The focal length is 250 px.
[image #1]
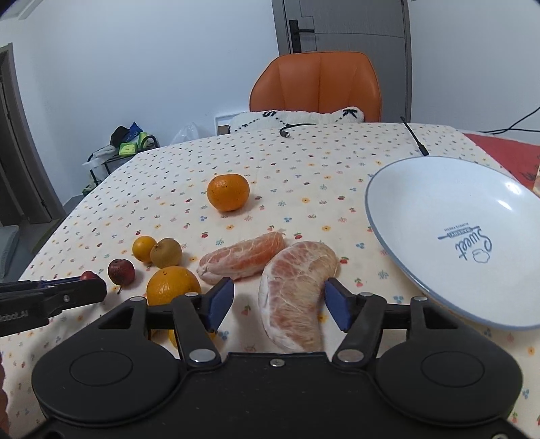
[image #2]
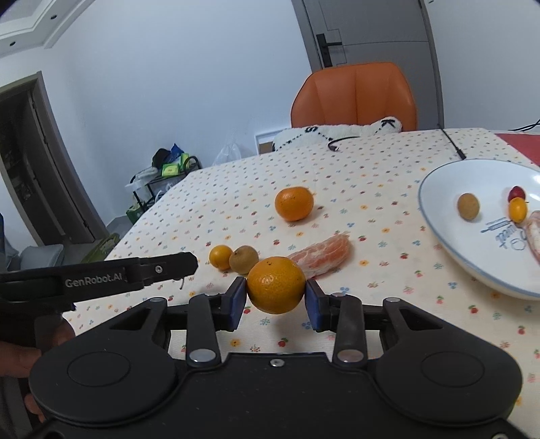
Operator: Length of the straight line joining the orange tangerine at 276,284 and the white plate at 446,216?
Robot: Taking depth into account, the orange tangerine at 276,284 and the white plate at 446,216 are 18.3 cm apart.
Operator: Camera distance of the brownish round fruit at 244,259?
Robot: The camera's distance to the brownish round fruit at 244,259 comes out to 22.5 cm.
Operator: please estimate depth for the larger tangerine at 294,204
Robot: The larger tangerine at 294,204 appears at a camera distance of 26.9 cm.
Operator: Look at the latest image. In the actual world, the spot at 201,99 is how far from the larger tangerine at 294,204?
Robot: From the spot at 201,99 to the larger tangerine at 294,204 it is 171.1 cm.
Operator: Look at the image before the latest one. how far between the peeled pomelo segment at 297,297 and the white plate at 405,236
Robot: The segment joining the peeled pomelo segment at 297,297 and the white plate at 405,236 has a length of 11.0 cm.
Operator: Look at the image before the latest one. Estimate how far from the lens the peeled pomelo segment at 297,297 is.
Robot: The camera is separated from the peeled pomelo segment at 297,297 by 13.5 cm.
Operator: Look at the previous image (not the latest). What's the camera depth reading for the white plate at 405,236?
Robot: The depth of the white plate at 405,236 is 18.6 cm.
